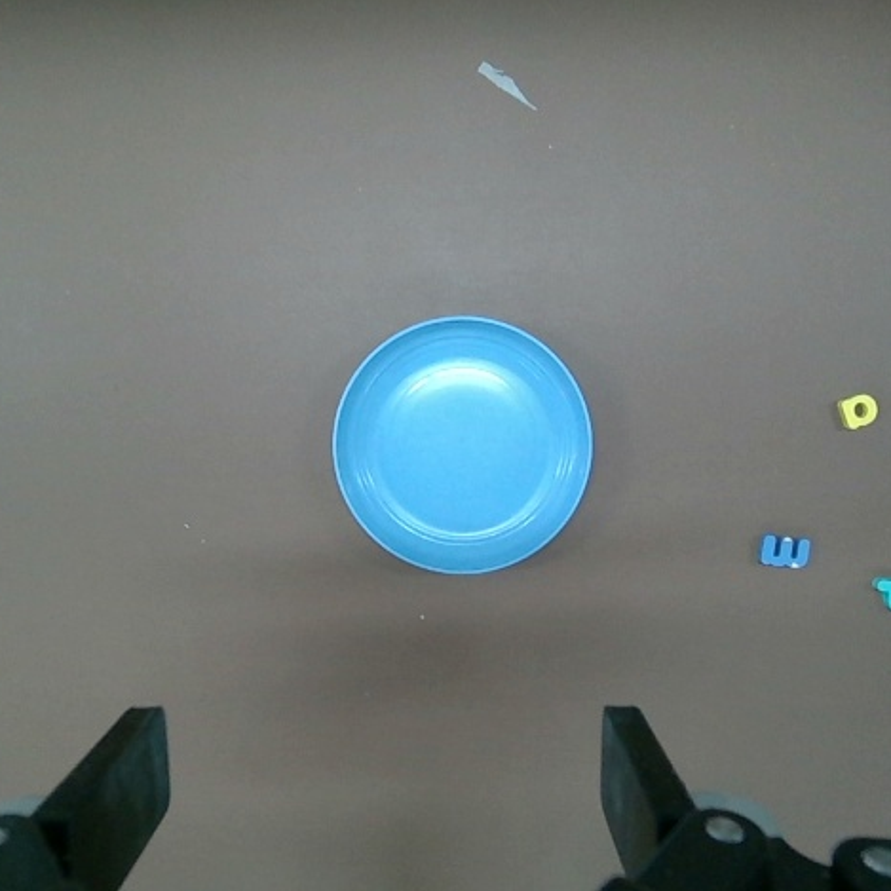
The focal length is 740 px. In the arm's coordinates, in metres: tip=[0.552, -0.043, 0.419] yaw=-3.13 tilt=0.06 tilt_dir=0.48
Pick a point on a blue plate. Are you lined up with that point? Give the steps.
Blue plate: at (466, 445)
Where the gripper would land: (449, 462)
Error right in the picture ≈ 0.014 m
Error up in the picture ≈ 0.013 m
Picture right, in the arm's axes = (cos(yaw), sin(yaw)) = (cos(-3.13), sin(-3.13)) = (-1.000, -0.012)
Picture up, in the arm's axes = (-sin(yaw), cos(yaw)) = (0.012, -1.000)
Move = error right · picture right + error up · picture up = 0.014 · (-1.000, -0.012) + 0.013 · (0.012, -1.000) = (-0.014, -0.013) m
New position = tip + move = (0.552, -0.043) + (-0.014, -0.013) = (0.538, -0.056) m
Distance to move = √((-0.014)² + (-0.013)²) = 0.019 m
Lined up (within 0.02 m)? 0.019 < 0.02, so yes
